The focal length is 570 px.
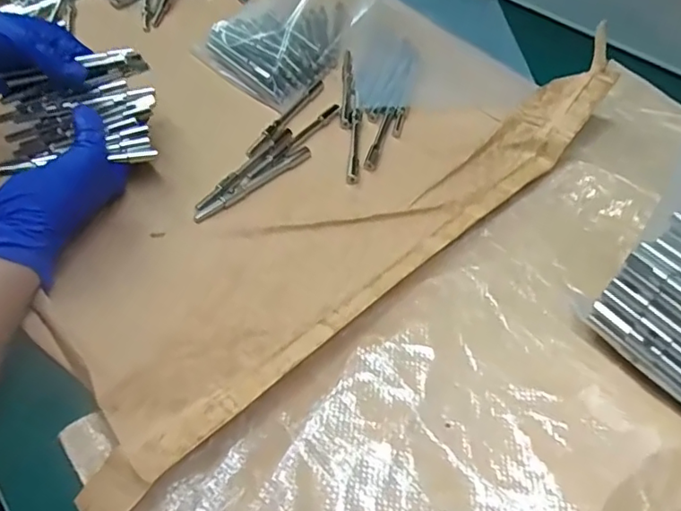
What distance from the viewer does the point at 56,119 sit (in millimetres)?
478

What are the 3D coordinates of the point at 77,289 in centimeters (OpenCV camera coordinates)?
(-18.7, 2.4, 40.6)

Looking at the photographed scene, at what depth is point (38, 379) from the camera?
37.7cm

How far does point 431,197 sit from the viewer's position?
1.444ft

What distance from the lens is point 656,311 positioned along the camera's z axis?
32.2cm

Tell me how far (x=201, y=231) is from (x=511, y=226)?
234mm

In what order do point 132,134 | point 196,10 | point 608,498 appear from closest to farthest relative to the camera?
1. point 608,498
2. point 132,134
3. point 196,10

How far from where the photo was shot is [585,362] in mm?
355

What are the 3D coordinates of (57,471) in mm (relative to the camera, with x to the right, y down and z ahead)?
(-184, 140, 372)

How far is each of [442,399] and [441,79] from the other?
32.4 cm

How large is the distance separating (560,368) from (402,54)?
360 millimetres

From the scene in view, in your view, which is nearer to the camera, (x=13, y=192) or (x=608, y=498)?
(x=608, y=498)

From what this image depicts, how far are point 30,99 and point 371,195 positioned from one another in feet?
1.00

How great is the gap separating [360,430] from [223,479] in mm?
81

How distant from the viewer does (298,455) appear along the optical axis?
316 mm

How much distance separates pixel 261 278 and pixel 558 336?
0.20m

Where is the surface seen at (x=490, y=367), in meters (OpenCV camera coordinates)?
(0.093, 0.069, 0.354)

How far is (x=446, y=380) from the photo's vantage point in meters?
0.35

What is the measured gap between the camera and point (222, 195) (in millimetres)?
462

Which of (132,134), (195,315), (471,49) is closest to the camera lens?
(195,315)

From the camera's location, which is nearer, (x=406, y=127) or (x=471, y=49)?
(x=406, y=127)

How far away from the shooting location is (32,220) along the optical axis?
1.274 feet

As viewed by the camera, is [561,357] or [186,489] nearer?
[186,489]
